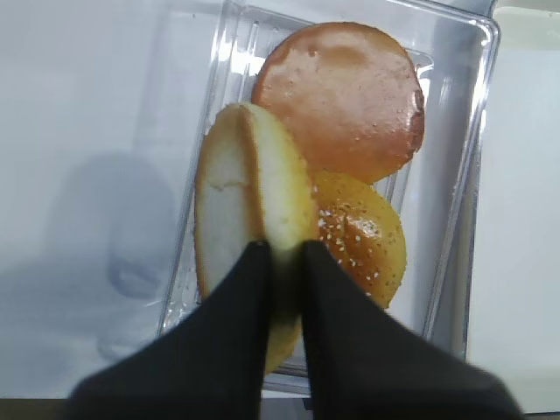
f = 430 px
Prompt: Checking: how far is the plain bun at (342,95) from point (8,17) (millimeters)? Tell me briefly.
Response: Around 182 millimetres.

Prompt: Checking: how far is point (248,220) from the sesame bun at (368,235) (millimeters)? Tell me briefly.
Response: Around 107 millimetres.

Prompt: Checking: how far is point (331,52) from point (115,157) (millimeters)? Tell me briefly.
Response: Around 132 millimetres.

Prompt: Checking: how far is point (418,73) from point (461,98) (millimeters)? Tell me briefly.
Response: Around 31 millimetres.

